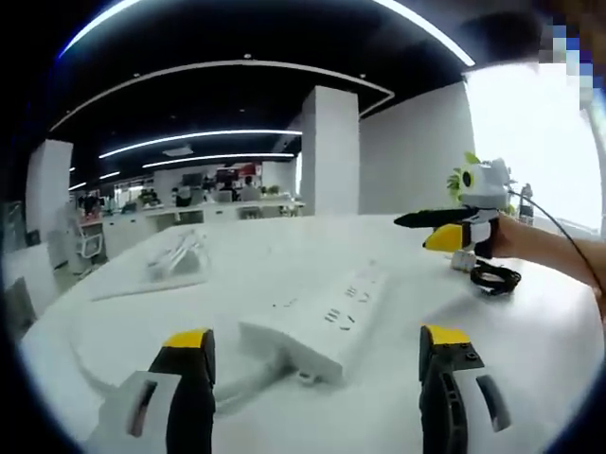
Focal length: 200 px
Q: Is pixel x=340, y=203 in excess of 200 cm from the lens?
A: Yep.
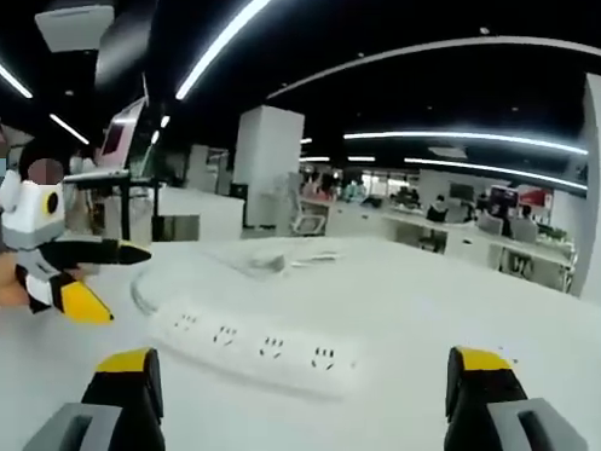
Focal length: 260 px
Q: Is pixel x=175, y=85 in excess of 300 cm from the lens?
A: Yep.
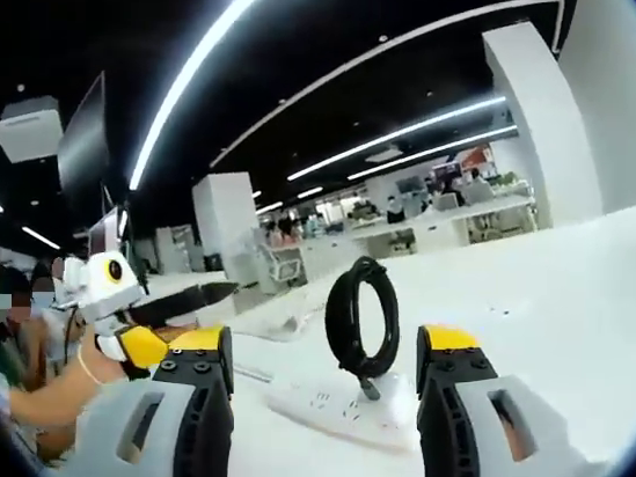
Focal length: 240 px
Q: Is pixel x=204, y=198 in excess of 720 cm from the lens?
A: Nope.
